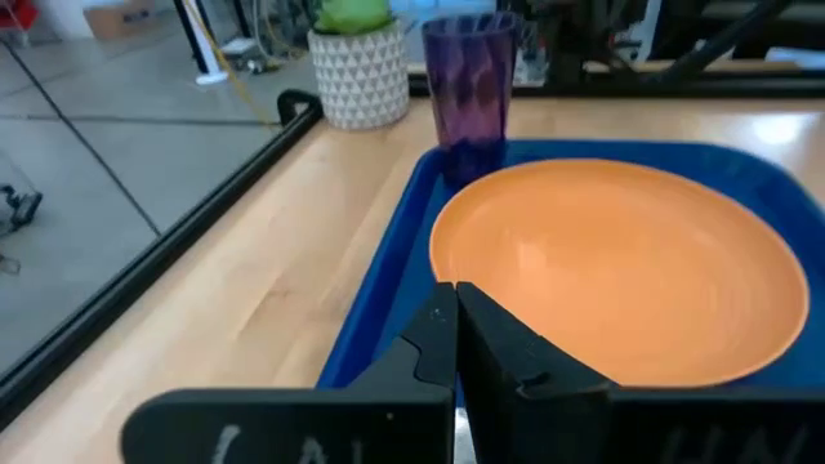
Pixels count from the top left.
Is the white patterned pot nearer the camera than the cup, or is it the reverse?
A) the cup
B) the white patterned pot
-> A
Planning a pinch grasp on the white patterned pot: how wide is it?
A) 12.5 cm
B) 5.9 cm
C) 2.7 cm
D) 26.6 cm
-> A
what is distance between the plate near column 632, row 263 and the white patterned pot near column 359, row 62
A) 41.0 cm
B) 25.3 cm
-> A
